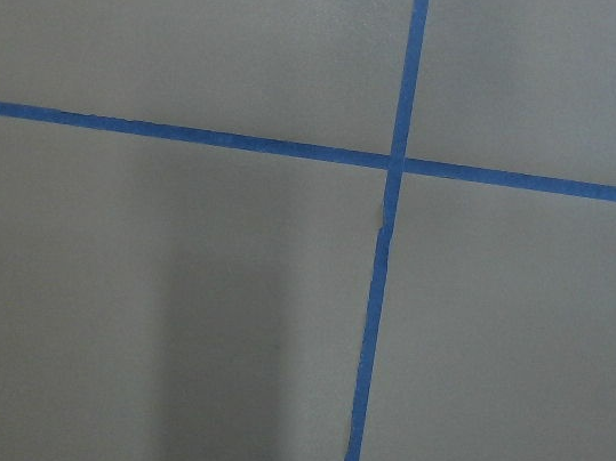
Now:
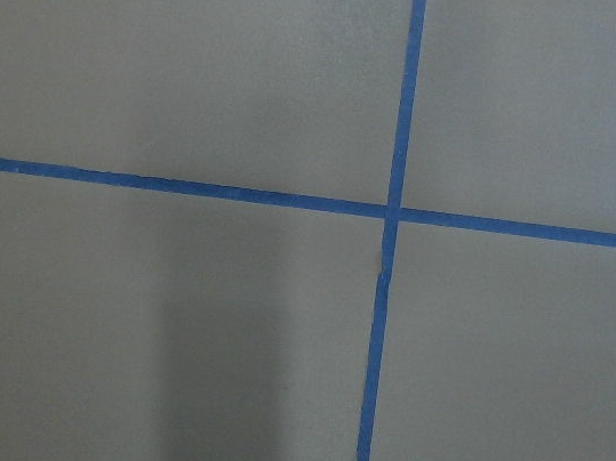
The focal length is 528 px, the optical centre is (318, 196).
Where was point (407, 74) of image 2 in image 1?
[416, 13]
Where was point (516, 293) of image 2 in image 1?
[527, 253]
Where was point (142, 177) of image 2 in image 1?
[130, 121]
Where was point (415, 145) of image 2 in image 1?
[423, 90]
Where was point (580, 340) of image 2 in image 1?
[595, 304]
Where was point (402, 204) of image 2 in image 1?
[407, 155]
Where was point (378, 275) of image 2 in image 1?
[379, 230]
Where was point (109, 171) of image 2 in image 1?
[95, 115]
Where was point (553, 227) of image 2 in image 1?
[571, 182]
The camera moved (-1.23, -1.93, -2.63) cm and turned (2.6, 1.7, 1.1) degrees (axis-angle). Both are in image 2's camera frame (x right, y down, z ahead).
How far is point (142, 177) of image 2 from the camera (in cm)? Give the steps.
Same point in image 1: (130, 121)
Lens distortion: small
Without the rotation = (130, 121) rotated by (-2.6, -1.7, -1.1) degrees = (112, 148)
Parallax in x = 112 - 142 = -30 px
Pixels from centre = 112 - 318 = -206 px
Depth = (focal length × move right - pixels from centre × move ahead) / parallax = (528 × (-1.23) - (-206) × (-2.63)) / (-30) = (-649.44 - 541.78) / (-30) = -1191.22 / (-30) = 39.7 cm
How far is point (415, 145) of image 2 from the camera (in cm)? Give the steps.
Same point in image 1: (423, 90)
Lens distortion: small
Without the rotation = (423, 90) rotated by (-2.6, -1.7, -1.1) degrees = (404, 113)
Parallax in y = 113 - 145 = -32 px
Pixels from centre = 113 - 196 = -83 px
Depth = (focal length × move down - pixels from centre × move ahead) / parallax = (528 × (-1.93) - (-83) × (-2.63)) / (-32) = (-1019.04 - 218.29) / (-32) = -1237.33 / (-32) = 38.7 cm
